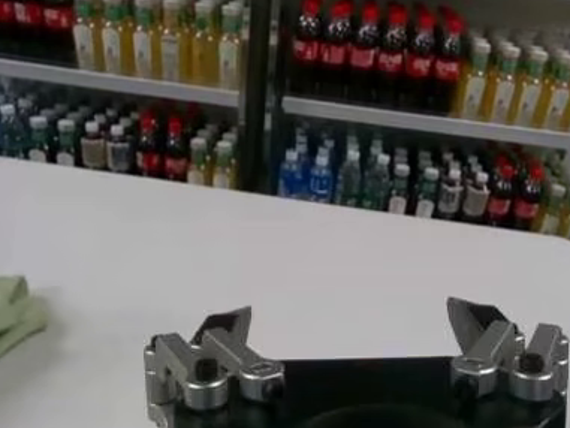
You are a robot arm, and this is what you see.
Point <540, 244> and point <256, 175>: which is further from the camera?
point <256, 175>

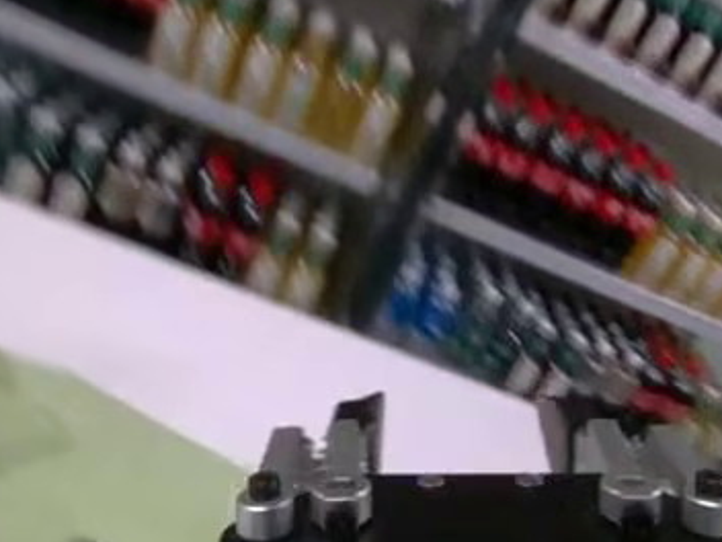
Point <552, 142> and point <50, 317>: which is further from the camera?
point <552, 142>

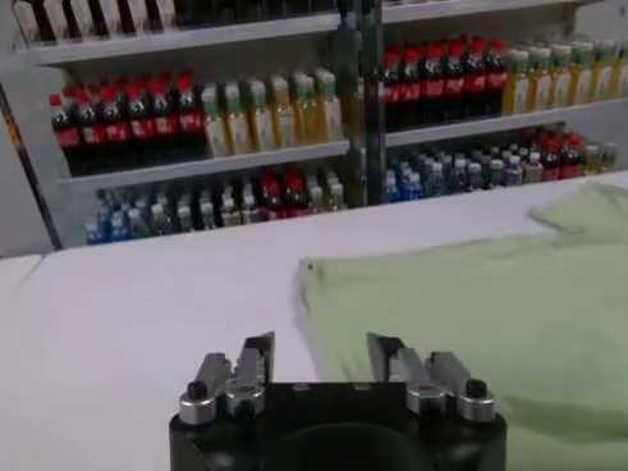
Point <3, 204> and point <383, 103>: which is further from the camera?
point <3, 204>

